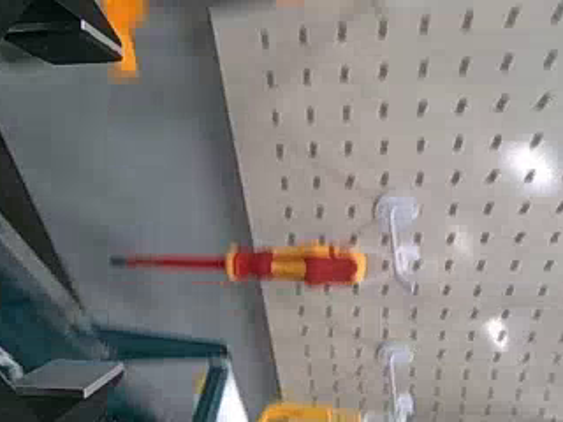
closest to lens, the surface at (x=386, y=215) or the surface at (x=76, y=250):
the surface at (x=386, y=215)
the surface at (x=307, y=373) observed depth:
44 cm
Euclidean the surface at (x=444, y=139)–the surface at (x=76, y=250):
42 cm
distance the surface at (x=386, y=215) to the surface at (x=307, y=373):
23 cm
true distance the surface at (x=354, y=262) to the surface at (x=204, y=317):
28 cm
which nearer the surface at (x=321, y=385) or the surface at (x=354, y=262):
the surface at (x=354, y=262)
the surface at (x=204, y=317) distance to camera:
48 cm
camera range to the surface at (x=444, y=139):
29 cm
